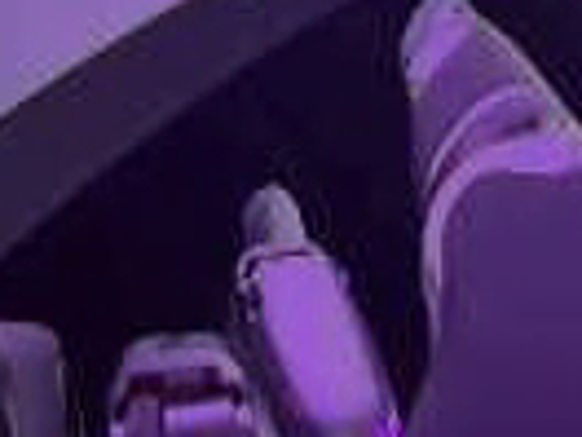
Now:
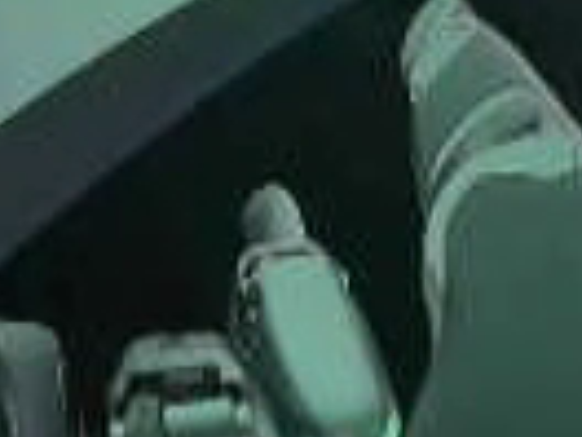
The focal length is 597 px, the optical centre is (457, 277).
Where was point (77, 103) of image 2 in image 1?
[61, 109]
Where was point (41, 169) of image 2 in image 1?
[26, 176]
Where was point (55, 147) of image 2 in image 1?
[39, 154]
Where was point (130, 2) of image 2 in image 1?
[112, 7]
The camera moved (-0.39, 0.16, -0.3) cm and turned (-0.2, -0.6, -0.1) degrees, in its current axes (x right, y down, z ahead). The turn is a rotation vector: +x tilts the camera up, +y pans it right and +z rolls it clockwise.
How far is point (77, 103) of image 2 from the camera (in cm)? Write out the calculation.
Match in image 1: (61, 109)
Lens distortion: too large to triangulate
Depth by eye ≈ 25.8 cm
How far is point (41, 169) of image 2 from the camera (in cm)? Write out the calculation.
Match in image 1: (26, 176)
Lens distortion: too large to triangulate
Depth by eye ≈ 26.7 cm
